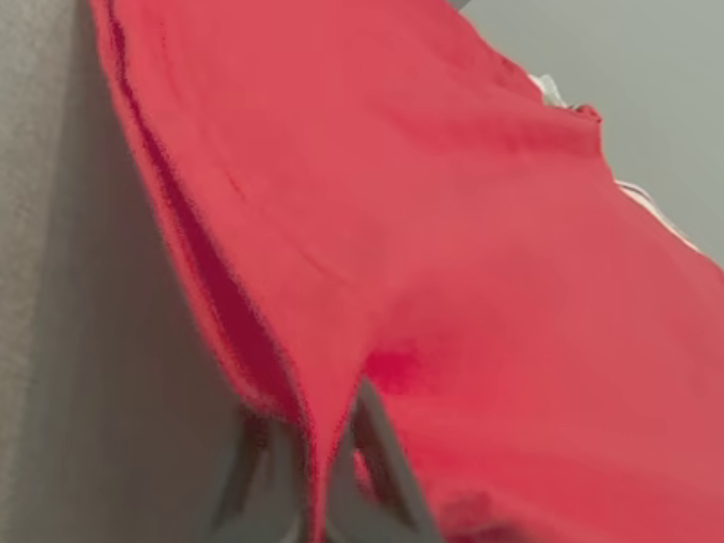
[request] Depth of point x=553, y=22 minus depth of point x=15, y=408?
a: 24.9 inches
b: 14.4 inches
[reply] a
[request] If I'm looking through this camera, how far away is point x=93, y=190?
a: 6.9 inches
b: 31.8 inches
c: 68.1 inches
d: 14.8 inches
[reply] a
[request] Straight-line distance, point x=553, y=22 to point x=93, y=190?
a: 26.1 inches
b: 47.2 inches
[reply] a
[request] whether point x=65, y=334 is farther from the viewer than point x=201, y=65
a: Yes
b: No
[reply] b
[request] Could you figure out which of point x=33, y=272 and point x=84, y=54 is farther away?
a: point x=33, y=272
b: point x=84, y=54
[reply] b
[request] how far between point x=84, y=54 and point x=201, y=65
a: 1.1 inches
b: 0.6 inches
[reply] a
